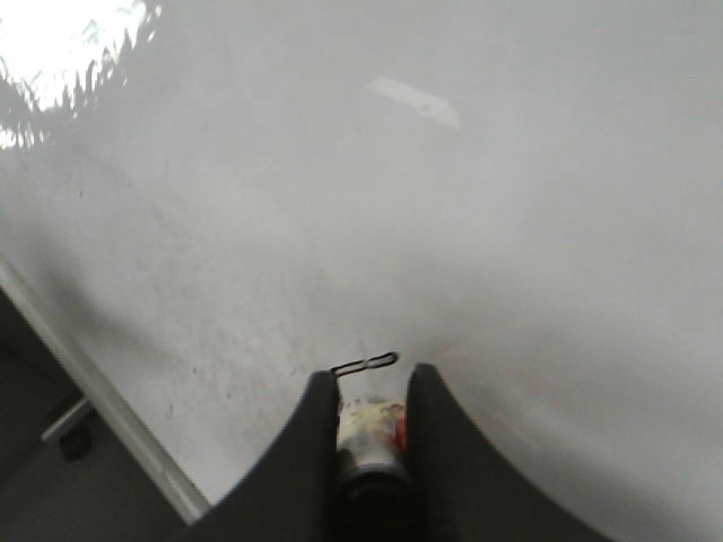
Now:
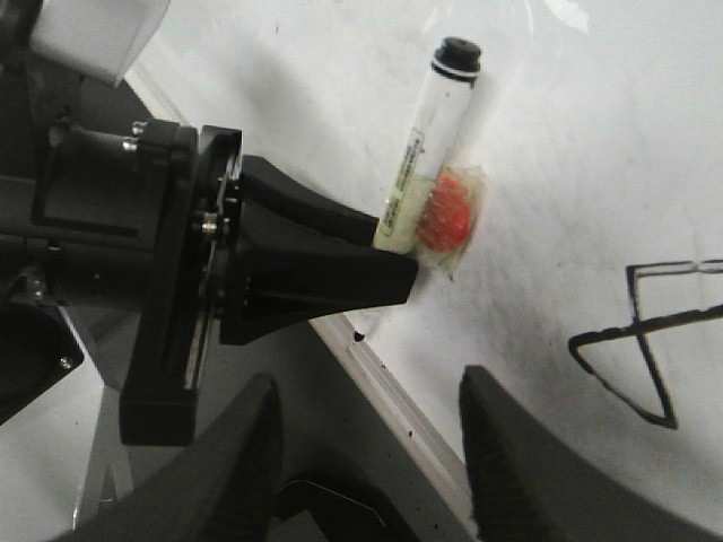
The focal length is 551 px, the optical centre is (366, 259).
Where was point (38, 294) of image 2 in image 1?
moved
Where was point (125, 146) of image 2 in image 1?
moved
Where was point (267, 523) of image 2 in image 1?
on the gripper
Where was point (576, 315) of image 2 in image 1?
hidden
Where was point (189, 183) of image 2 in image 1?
moved
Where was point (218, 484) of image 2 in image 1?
on the gripper
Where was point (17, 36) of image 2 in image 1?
moved
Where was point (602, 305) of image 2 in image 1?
hidden
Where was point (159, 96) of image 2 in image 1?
out of view
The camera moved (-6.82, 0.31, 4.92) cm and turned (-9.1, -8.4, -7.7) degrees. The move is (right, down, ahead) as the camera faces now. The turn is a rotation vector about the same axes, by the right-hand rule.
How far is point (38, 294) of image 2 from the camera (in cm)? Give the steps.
Match in image 1: it moved, so can't triangulate
Depth by eye ≈ 18.2 cm
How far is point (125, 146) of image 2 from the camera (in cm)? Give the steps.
Match in image 1: it moved, so can't triangulate
Depth by eye ≈ 18.1 cm
